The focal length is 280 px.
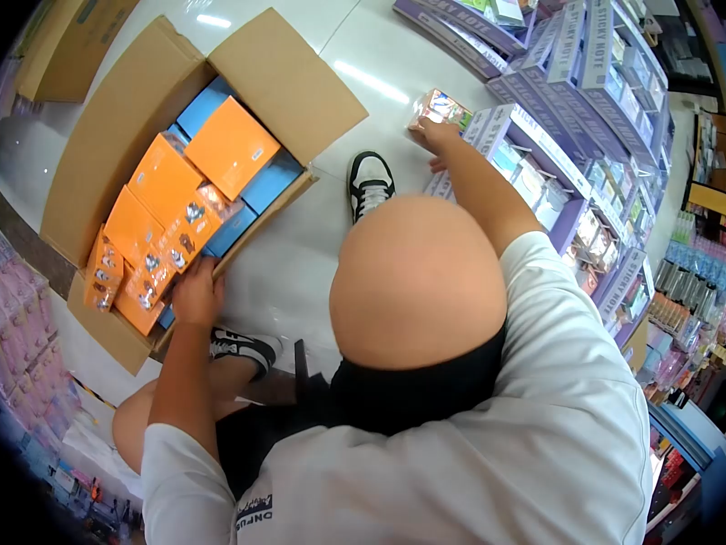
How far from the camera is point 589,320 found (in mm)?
174

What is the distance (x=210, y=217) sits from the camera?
0.332 metres

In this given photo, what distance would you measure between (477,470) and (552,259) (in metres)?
0.222

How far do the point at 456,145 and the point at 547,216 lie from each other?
37.2cm

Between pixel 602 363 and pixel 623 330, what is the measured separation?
3.403 ft

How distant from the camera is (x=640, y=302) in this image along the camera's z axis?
62.1 centimetres

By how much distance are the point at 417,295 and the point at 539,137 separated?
0.506m

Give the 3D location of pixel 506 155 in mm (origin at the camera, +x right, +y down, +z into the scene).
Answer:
(317, -258, 519)

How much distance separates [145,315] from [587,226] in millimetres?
1060

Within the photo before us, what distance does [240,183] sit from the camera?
0.383 meters

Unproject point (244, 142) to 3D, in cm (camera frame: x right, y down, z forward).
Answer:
(-17.9, -18.9, 35.4)

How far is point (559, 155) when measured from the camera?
0.463 m

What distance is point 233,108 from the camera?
12.93 inches

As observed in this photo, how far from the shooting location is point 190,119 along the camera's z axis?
369 millimetres

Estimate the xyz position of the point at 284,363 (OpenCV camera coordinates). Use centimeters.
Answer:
(-23.7, 27.2, 78.4)

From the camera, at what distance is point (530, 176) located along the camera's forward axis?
0.536m

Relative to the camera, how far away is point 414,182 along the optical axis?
2.241 ft

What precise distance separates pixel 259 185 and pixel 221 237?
0.121 m
